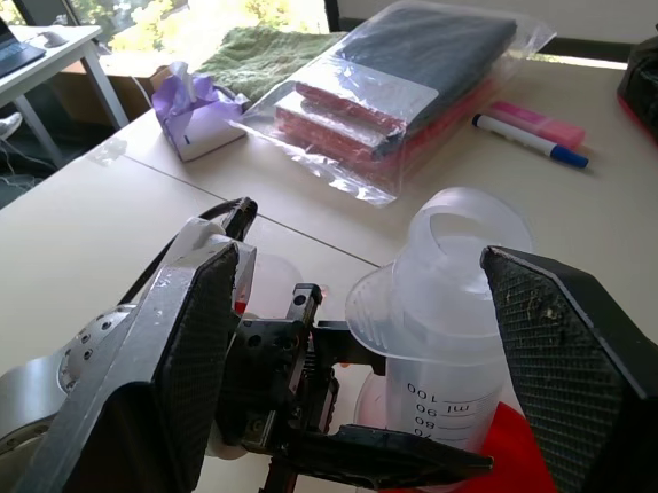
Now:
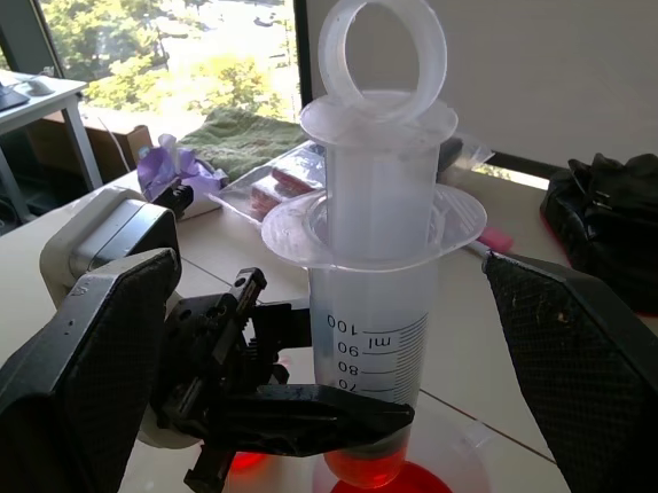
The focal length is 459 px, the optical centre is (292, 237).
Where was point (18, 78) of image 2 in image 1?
[34, 32]
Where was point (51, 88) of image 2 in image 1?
[65, 38]
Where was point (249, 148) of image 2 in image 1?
[271, 68]
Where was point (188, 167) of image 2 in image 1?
[206, 95]
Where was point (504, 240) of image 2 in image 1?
[574, 133]
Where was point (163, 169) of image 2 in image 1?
[177, 98]
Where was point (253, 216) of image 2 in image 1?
[280, 138]
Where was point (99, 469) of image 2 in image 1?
on the gripper
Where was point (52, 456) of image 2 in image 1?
on the gripper
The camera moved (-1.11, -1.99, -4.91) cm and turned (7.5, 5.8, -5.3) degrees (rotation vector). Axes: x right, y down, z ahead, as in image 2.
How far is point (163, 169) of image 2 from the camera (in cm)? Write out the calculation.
In image 1: (177, 98)
Lens distortion: small
With the camera's turn undone = (177, 98) rotated by (-7.5, -5.8, 5.3) degrees = (142, 146)
Parallax in y = 146 - 169 = -23 px
Pixels from centre = 146 - 237 = -91 px
Depth = (focal length · move down - pixels from centre · move ahead) / parallax = (459 · (-1.99) - (-91) · (-4.91)) / (-23) = (-913.41 - 446.81) / (-23) = -1360.22 / (-23) = 59.1 cm
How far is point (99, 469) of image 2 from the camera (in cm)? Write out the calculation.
In image 1: it moves with the camera, so can't triangulate
Depth ≈ 6.4 cm
